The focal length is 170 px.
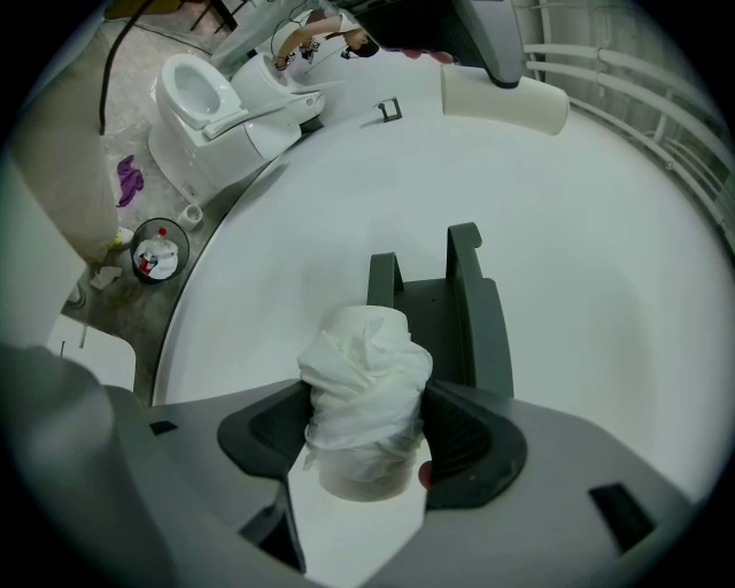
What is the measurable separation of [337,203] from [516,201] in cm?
35.7

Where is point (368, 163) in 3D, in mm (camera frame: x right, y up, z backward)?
(1, 363, -422)

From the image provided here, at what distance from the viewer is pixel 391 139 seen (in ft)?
1.53

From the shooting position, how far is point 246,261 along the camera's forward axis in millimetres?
411

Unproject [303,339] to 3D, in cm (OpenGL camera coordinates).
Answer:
(-9.3, -6.8, -24.0)

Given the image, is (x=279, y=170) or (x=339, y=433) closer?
(x=339, y=433)

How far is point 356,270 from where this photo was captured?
10.33 inches

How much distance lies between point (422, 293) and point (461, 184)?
0.24 meters

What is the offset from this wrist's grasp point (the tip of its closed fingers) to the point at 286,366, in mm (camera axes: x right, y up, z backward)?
(-111, -55, -122)

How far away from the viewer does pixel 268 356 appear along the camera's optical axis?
0.25 meters

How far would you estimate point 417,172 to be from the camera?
1.074 ft

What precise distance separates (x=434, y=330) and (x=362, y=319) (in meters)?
0.13

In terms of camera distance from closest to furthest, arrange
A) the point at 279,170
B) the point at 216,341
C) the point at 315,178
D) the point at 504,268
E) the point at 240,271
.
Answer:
the point at 504,268
the point at 216,341
the point at 240,271
the point at 315,178
the point at 279,170

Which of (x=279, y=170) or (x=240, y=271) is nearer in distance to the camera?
(x=240, y=271)

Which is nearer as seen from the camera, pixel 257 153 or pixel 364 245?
pixel 364 245

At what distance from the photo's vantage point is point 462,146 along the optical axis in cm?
33.4

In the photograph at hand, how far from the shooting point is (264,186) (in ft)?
2.28

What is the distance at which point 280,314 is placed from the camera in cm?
27.9

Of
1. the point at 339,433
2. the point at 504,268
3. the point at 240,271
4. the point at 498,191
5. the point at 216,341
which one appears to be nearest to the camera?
the point at 339,433

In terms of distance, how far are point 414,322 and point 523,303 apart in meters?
0.13

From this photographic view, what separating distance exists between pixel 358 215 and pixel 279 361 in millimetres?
293

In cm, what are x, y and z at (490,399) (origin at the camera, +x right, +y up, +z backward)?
(4.8, -4.2, -5.3)

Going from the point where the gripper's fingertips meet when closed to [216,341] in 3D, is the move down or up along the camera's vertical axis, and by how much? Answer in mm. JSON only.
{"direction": "down", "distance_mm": 59}

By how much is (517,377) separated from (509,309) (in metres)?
0.07

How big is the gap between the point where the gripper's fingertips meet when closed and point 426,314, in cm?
11.9

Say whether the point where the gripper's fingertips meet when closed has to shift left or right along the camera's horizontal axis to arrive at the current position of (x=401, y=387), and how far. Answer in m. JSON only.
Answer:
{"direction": "right", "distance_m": 0.022}

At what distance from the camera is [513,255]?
18.5cm
